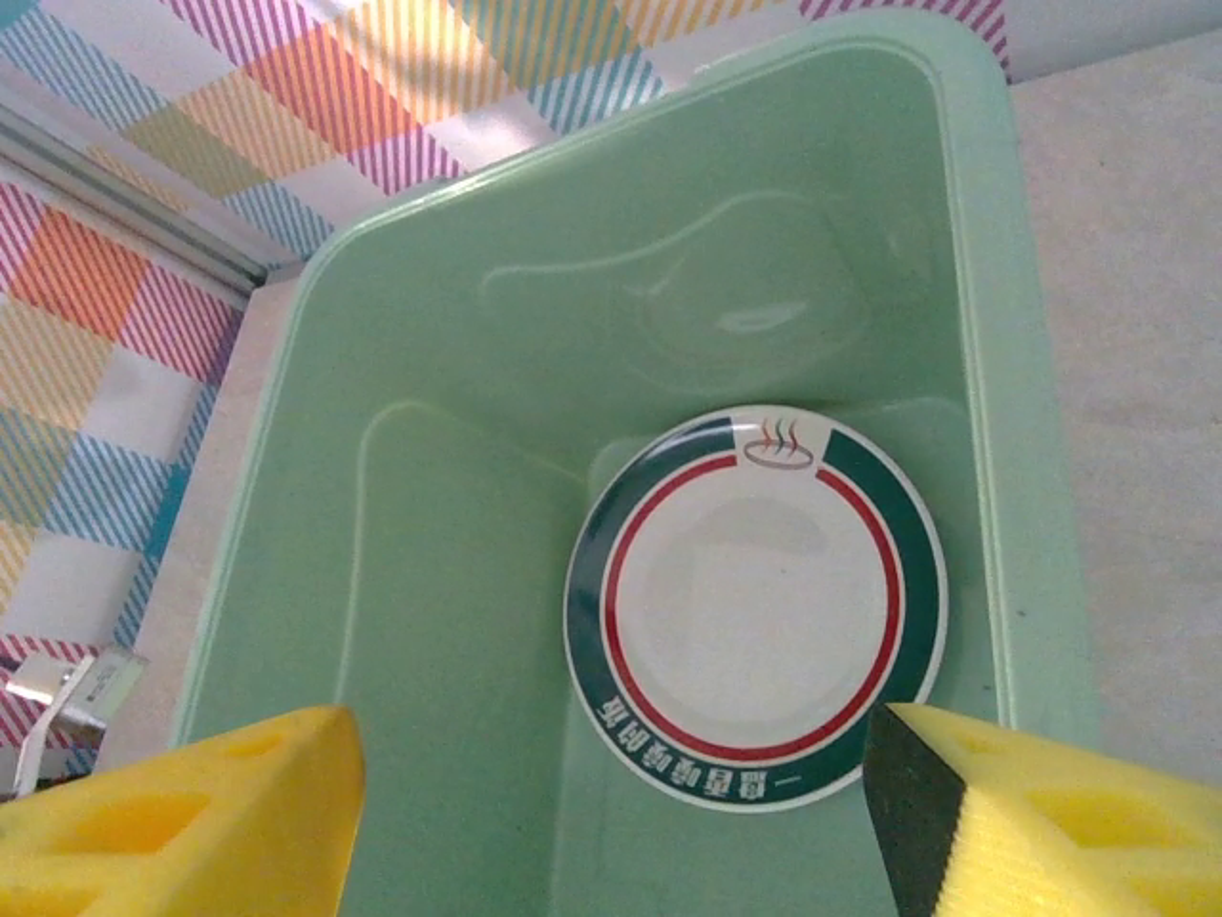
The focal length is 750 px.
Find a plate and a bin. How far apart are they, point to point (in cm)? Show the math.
Plate: at (755, 608), depth ≈ 33.9 cm
Bin: at (442, 574), depth ≈ 31.8 cm
Difference across the image ≈ 13.8 cm
Depth difference = 33.9 − 31.8 = 2.1 cm
Straight-line distance = √(difference across the image² + depth difference²) = √(13.8² + 2.1²) = 14.0 cm
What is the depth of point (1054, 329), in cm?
32.3
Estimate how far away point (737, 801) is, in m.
0.306
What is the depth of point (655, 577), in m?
0.369
